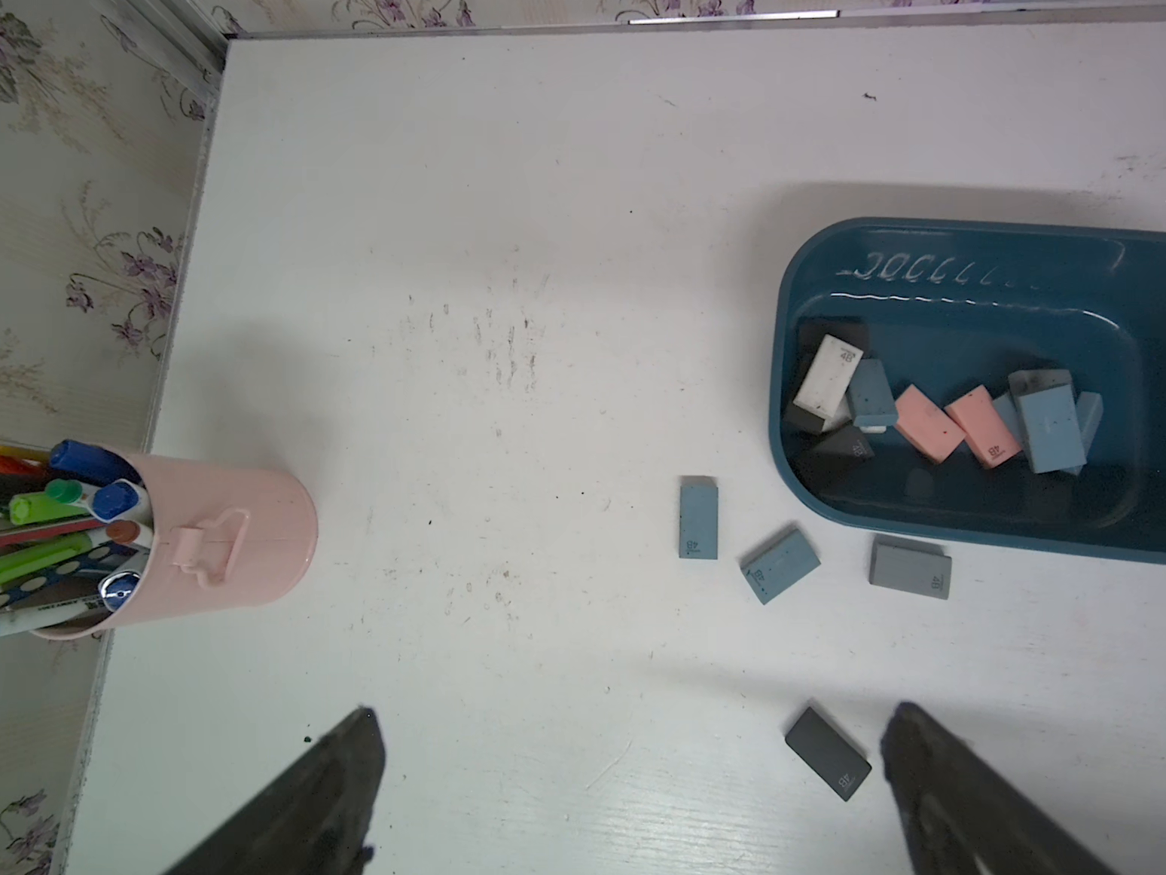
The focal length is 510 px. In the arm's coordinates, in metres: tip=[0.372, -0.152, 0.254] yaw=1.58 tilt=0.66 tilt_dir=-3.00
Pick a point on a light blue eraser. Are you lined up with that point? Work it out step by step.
Light blue eraser: pixel (787, 560)
Spot straight below the gripper: (677, 600)
Gap right in the image ~ 0.070 m
Gap up in the image ~ 0.024 m
Image right, in the arm's axes = (cos(yaw), sin(yaw)) = (cos(1.58), sin(1.58)) = (-0.009, 1.000)
Image up, in the arm's axes = (-sin(yaw), cos(yaw)) = (-1.000, -0.009)
Move = gap right * image right + gap up * image up = 0.070 * (-0.009, 1.000) + 0.024 * (-1.000, -0.009) = (-0.025, 0.070) m
Target = tip + move = (0.372, -0.152) + (-0.025, 0.070) = (0.347, -0.082) m
Distance to move = sqrt((-0.025)**2 + 0.070**2) = 0.074 m
Lined up (within 0.02 m)? 0.074 >= 0.02, so no
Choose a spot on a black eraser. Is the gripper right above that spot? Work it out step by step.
Black eraser: pixel (812, 736)
Spot straight below the gripper: (677, 600)
Gap right in the image ~ 0.079 m
Gap up in the image ~ -0.074 m
Image right, in the arm's axes = (cos(yaw), sin(yaw)) = (cos(1.58), sin(1.58)) = (-0.009, 1.000)
Image up, in the arm's axes = (-sin(yaw), cos(yaw)) = (-1.000, -0.009)
Move = gap right * image right + gap up * image up = 0.079 * (-0.009, 1.000) + (-0.074) * (-1.000, -0.009) = (0.073, 0.080) m
Target = tip + move = (0.372, -0.152) + (0.073, 0.080) = (0.445, -0.072) m
Distance to move = sqrt(0.073**2 + 0.080**2) = 0.108 m
Lined up (within 0.02 m)? 0.108 >= 0.02, so no
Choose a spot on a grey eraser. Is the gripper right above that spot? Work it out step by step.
Grey eraser: pixel (902, 570)
Spot straight below the gripper: (677, 600)
Gap right in the image ~ 0.139 m
Gap up in the image ~ 0.019 m
Image right, in the arm's axes = (cos(yaw), sin(yaw)) = (cos(1.58), sin(1.58)) = (-0.009, 1.000)
Image up, in the arm's axes = (-sin(yaw), cos(yaw)) = (-1.000, -0.009)
Move = gap right * image right + gap up * image up = 0.139 * (-0.009, 1.000) + 0.019 * (-1.000, -0.009) = (-0.020, 0.139) m
Target = tip + move = (0.372, -0.152) + (-0.020, 0.139) = (0.352, -0.013) m
Distance to move = sqrt((-0.020)**2 + 0.139**2) = 0.140 m
Lined up (within 0.02 m)? 0.140 >= 0.02, so no
